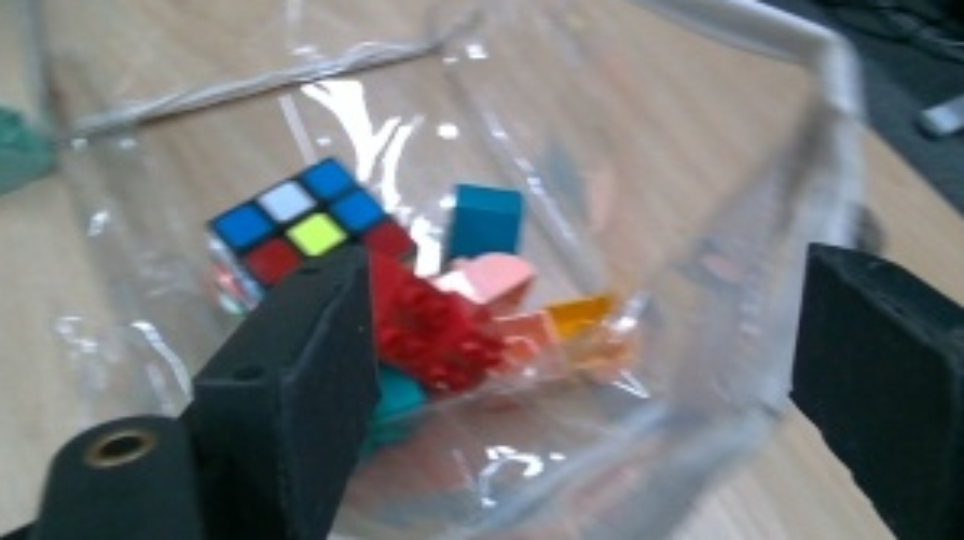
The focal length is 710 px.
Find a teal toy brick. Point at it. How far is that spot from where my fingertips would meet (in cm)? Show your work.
Where the fingertips would meet: at (581, 283), depth: about 11.2 cm
Teal toy brick: at (486, 218), depth: about 31.1 cm
Ahead = object depth - fingertip depth = 31.1 - 11.2 = 19.9 cm
Right of the fingertips: about -2.6 cm
Down from the fingertips: about -1.7 cm
Straight-line distance = sqrt(ahead^2 + right^2 + down^2) = sqrt(19.9^2 + (-2.6)^2 + (-1.7)^2) = 20.1 cm
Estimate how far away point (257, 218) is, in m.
0.253
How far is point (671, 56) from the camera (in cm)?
45.6
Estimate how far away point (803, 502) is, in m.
0.309
